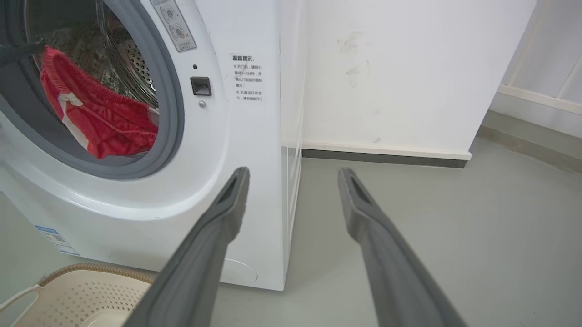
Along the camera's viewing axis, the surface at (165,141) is 323mm out.
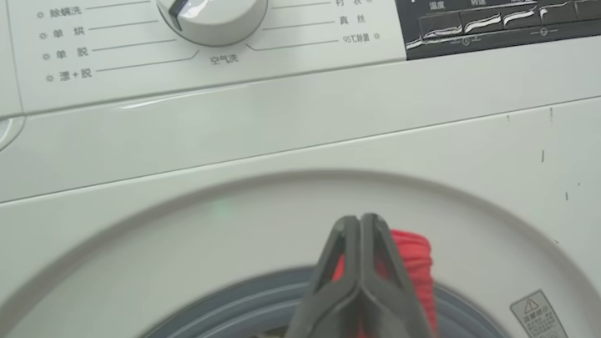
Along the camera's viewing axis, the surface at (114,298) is 243mm out.
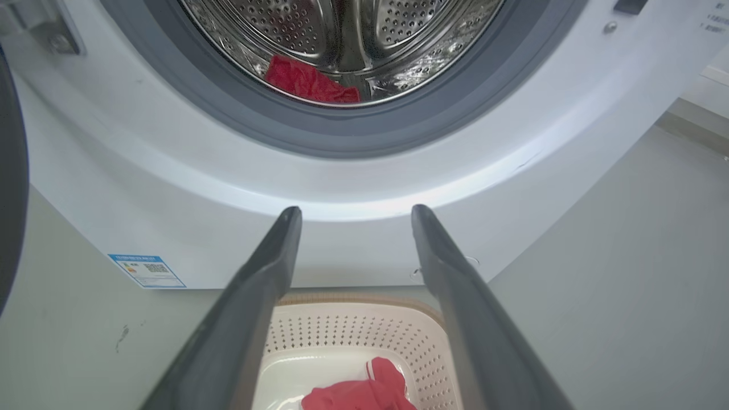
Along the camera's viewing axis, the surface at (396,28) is 565mm out.
